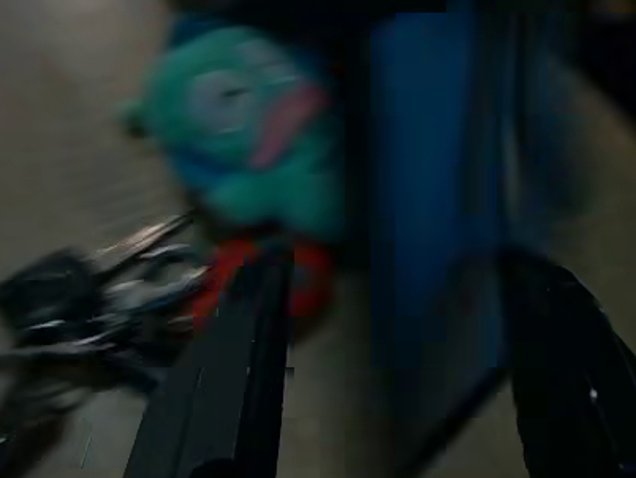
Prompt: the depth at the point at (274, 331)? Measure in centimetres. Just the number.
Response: 9.2

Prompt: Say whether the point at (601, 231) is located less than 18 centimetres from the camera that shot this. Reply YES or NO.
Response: NO

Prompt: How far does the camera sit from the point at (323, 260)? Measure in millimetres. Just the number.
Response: 238

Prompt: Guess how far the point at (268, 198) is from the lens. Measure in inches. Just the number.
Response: 9.1

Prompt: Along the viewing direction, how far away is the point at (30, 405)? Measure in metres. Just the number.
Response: 0.213

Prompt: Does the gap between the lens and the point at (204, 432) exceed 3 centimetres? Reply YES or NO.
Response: YES

